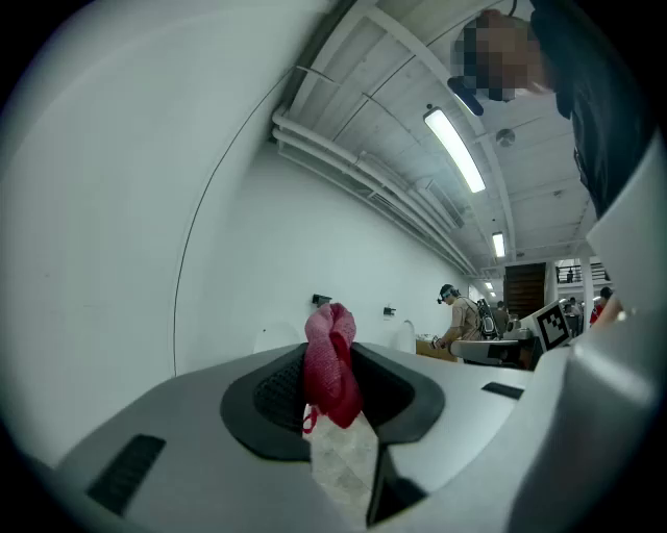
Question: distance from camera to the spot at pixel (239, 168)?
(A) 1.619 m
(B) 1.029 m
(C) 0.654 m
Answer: B

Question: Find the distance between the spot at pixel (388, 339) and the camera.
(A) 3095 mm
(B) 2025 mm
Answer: B

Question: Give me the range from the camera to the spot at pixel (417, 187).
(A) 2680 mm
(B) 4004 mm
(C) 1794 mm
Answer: C

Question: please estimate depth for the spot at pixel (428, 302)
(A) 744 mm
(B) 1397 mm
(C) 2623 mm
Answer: C

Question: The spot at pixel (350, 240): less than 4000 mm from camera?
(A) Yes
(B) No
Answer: A

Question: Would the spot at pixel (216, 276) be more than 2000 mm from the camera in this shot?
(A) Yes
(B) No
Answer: B

